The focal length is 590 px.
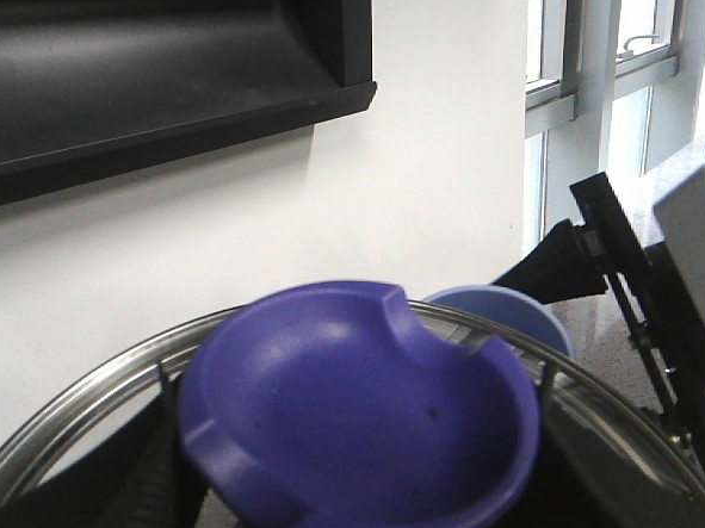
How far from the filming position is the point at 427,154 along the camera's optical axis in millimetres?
650

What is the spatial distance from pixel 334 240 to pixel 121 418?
0.378 meters

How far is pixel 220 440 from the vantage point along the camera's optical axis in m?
0.088

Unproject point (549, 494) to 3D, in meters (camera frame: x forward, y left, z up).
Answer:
(0.089, -0.029, -0.034)

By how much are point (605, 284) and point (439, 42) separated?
0.412 m

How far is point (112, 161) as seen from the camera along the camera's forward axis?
335mm

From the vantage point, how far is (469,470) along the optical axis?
94 millimetres

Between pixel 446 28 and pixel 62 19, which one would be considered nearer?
pixel 62 19

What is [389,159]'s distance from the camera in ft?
1.974

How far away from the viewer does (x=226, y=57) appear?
400 millimetres

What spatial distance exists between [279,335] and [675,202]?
0.562ft

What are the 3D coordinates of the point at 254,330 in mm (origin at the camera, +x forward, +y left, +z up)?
(108, 18, -12)

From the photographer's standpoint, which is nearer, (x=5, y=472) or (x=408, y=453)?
(x=408, y=453)

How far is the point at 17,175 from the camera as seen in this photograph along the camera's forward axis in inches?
11.71

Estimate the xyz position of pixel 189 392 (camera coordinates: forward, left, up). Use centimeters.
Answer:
(9.5, 2.6, -2.0)

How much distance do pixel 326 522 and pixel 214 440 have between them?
0.065 feet

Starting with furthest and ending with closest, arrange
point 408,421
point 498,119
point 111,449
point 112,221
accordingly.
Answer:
point 498,119 → point 112,221 → point 408,421 → point 111,449

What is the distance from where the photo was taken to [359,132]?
559 millimetres

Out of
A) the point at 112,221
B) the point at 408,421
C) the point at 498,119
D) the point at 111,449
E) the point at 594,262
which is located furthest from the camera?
the point at 498,119

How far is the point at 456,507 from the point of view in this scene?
9.0cm

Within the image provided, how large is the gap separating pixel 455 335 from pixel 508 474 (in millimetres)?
109

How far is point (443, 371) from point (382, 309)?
17 millimetres
